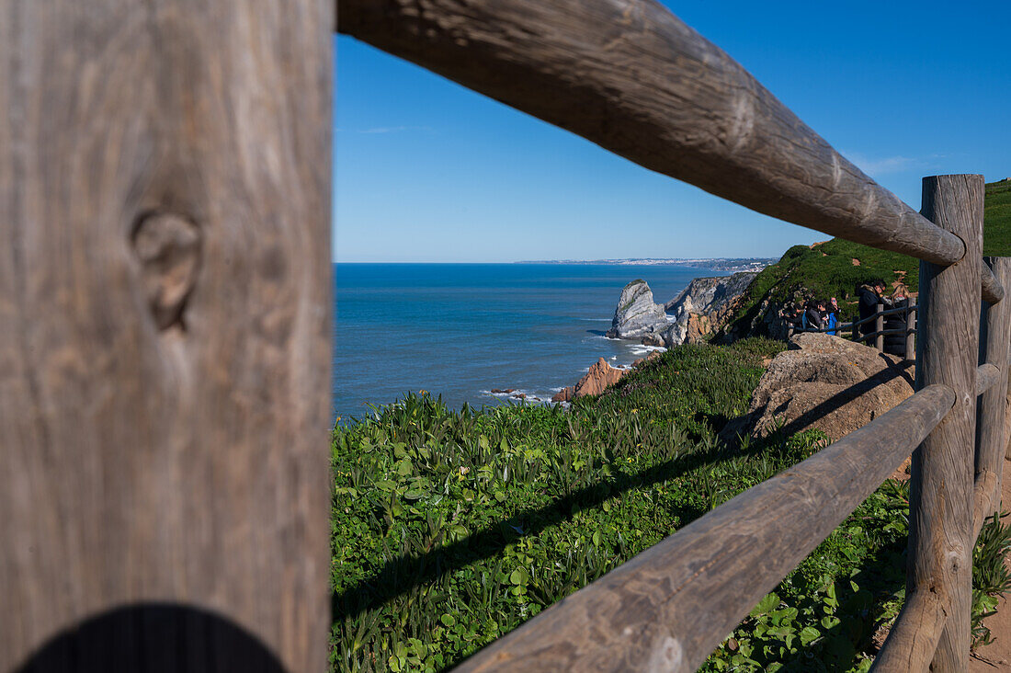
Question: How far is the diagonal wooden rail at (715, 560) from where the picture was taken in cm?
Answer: 119.9

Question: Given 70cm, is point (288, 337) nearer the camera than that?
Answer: nope

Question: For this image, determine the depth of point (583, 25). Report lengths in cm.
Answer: 105.1

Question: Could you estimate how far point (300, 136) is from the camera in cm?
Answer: 98.1

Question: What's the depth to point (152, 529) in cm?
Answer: 96.5

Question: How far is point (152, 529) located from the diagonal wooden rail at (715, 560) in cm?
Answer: 83.2

